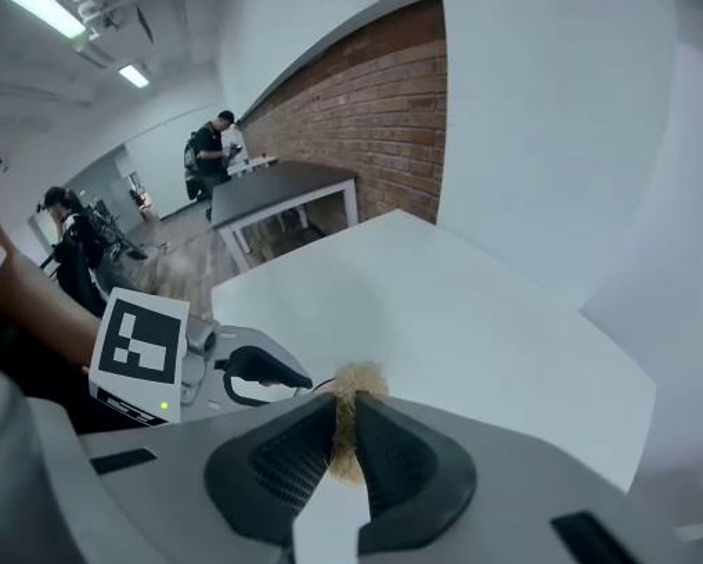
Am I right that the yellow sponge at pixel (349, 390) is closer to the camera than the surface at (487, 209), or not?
yep
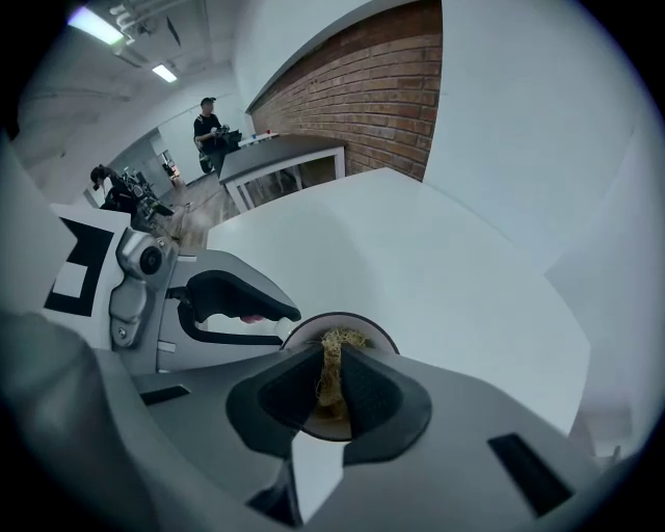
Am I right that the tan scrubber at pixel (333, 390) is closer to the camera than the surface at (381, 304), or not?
yep
